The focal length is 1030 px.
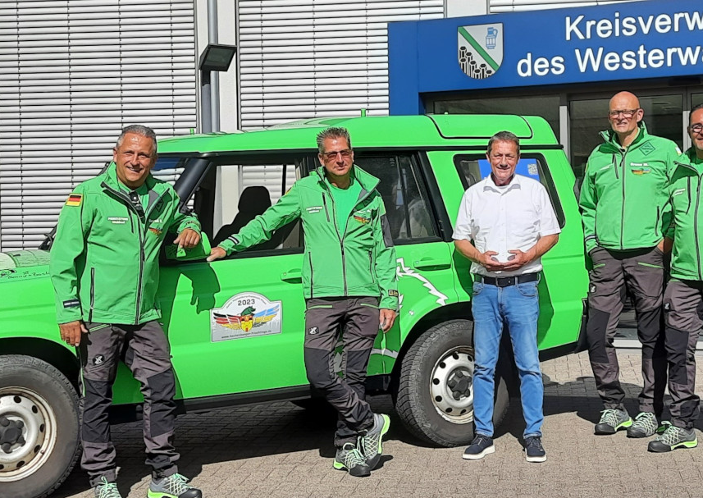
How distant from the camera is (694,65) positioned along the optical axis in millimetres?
10504

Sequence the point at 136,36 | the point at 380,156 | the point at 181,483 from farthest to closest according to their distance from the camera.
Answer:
the point at 136,36, the point at 380,156, the point at 181,483

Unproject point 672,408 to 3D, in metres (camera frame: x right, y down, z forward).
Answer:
(2.08, 1.04, 6.62)

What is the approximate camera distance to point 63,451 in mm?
5530

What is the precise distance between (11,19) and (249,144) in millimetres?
8283

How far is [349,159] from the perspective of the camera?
19.6 ft

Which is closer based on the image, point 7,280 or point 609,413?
point 7,280

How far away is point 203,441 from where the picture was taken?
710 centimetres

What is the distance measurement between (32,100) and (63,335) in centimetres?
877

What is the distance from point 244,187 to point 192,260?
25.6 inches

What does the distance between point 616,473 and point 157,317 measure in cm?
275

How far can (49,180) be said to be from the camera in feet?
43.6

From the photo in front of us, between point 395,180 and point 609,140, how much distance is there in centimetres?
148

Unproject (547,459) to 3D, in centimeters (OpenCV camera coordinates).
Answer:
(121, 129, 634)

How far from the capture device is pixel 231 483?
5.95 meters

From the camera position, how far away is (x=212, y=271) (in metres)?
5.87

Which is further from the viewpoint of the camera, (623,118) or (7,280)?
(623,118)

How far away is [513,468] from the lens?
611 cm

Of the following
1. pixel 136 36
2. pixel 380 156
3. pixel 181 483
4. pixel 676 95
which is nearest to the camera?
pixel 181 483

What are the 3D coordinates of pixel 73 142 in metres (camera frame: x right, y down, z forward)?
(-3.52, -1.36, 13.26)

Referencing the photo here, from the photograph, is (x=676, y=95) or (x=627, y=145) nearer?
(x=627, y=145)

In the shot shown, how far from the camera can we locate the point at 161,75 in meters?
13.1

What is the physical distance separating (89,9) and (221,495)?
901 cm
